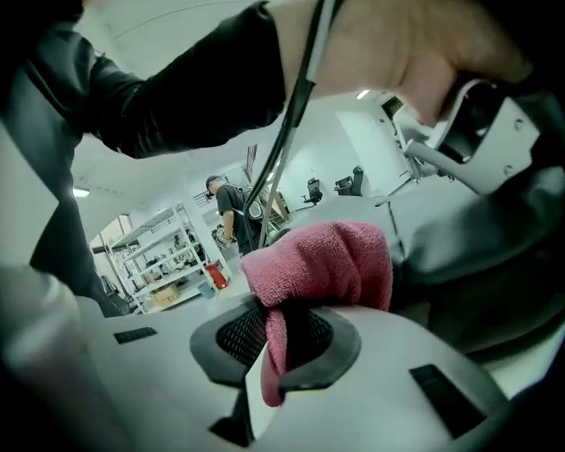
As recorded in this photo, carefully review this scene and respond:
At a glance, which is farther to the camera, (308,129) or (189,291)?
(308,129)

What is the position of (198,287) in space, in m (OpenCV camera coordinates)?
(-1.540, 1.140, 2.115)

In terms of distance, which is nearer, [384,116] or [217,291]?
[217,291]

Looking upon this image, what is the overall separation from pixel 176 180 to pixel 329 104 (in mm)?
4092

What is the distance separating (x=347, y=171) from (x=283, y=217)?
119.57 inches

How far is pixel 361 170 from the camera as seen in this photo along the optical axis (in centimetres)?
268.3

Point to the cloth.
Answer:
(323, 261)

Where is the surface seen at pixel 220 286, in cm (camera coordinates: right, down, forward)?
(-121.0, 119.8, 238.4)

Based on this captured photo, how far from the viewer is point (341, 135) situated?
2754 mm

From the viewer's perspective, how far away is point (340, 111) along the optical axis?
2.58 metres

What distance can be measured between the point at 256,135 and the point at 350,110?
258.3cm

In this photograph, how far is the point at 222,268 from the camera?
2.75 m

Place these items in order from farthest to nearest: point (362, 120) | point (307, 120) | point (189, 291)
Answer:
1. point (307, 120)
2. point (362, 120)
3. point (189, 291)

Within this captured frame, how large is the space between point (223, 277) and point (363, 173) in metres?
3.71

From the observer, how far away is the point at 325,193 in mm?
4355

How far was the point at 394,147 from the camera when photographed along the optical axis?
315.2 centimetres

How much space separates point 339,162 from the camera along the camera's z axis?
324.8 cm

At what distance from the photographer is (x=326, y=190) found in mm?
4232
